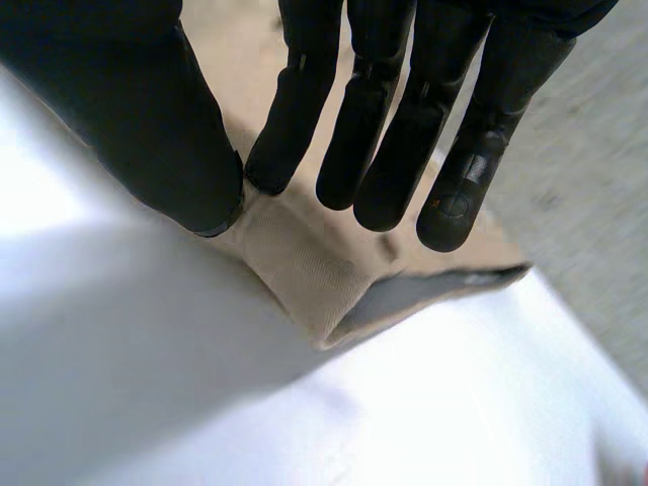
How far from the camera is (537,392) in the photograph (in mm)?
311

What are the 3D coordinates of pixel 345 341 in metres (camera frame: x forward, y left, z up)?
(0.199, -0.013, -0.051)

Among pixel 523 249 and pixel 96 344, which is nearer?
pixel 96 344

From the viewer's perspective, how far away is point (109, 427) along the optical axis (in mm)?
112

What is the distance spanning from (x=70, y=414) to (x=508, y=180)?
601mm

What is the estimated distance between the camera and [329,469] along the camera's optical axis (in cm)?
15.0

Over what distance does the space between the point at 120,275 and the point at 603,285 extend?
1.962ft

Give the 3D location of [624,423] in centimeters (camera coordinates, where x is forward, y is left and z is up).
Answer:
(40.7, -31.3, -19.0)

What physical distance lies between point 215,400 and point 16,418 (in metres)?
0.056

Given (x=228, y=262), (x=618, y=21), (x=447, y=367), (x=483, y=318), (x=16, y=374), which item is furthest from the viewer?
(x=618, y=21)

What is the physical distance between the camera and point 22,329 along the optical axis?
0.113 metres

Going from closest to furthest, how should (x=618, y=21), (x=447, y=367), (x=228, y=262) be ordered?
1. (x=228, y=262)
2. (x=447, y=367)
3. (x=618, y=21)

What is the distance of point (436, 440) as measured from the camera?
19.8 cm

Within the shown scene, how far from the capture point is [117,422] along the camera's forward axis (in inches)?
4.50

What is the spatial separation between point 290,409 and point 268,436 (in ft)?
0.050

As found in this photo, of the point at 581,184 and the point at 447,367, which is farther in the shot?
the point at 581,184

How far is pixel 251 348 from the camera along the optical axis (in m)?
0.161

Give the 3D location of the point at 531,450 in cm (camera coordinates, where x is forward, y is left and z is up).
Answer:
(25.0, -13.3, -13.3)

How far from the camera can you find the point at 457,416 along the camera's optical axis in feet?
0.727

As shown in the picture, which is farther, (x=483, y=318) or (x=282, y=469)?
(x=483, y=318)

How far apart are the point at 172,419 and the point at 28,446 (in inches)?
1.46

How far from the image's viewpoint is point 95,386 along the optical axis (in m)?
0.116

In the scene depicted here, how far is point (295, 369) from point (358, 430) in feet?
0.126
